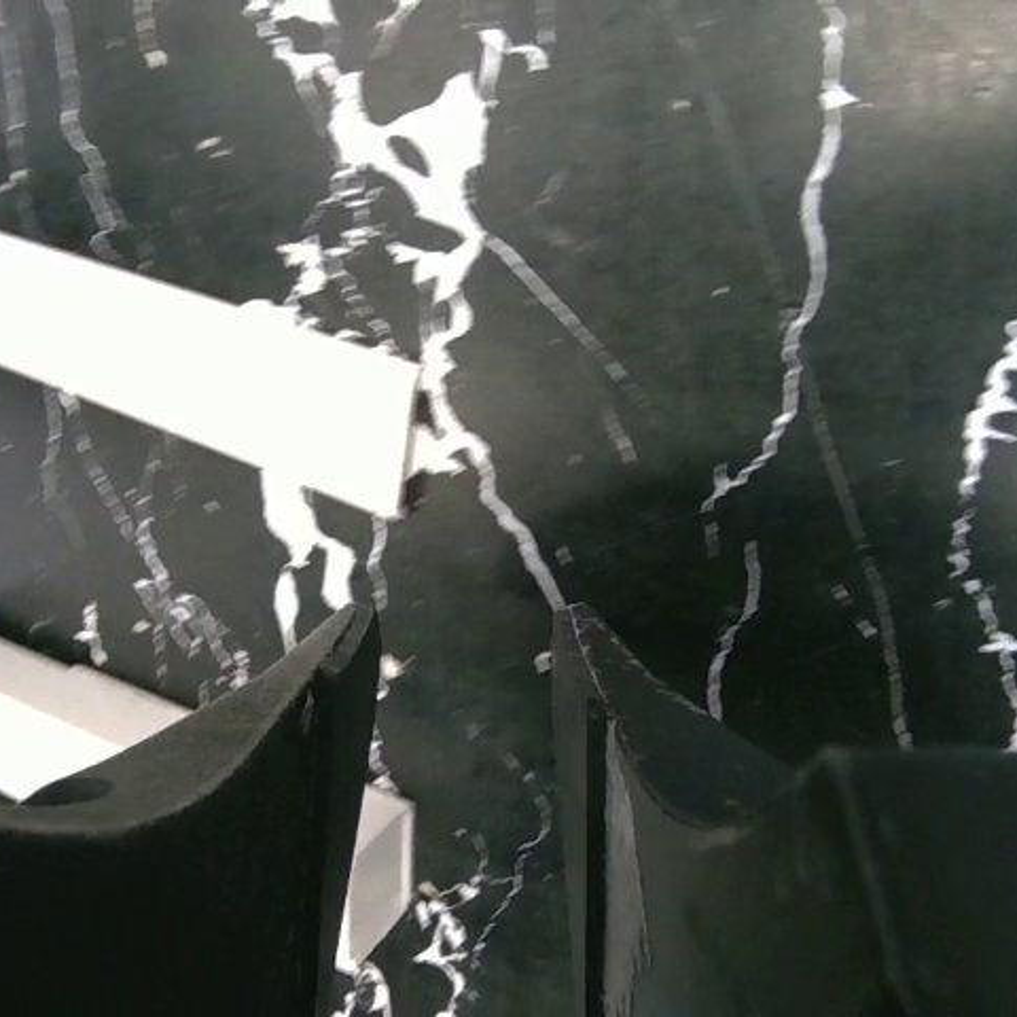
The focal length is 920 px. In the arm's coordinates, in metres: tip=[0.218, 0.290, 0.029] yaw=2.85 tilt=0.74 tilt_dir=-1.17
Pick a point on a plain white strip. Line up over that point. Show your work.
Plain white strip: pixel (15, 719)
Going straight down, the gripper lands at: (508, 592)
Offset right in the image ≈ -0.120 m
Offset up in the image ≈ -0.049 m
Image right, in the arm's axes = (cos(yaw), sin(yaw)) = (cos(2.85), sin(2.85)) = (-0.958, 0.287)
Image up, in the arm's axes = (-sin(yaw), cos(yaw)) = (-0.287, -0.958)
Move = offset right × image right + offset up × image up = -0.120 × (-0.958, 0.287) + (-0.049) × (-0.287, -0.958) = (0.129, 0.013) m
New position = tip + move = (0.218, 0.290) + (0.129, 0.013) = (0.347, 0.303) m
Length of the move = √(0.129² + 0.013²) = 0.130 m
Lined up before the move (within 0.02 m)? 0.130 ≥ 0.02, so no
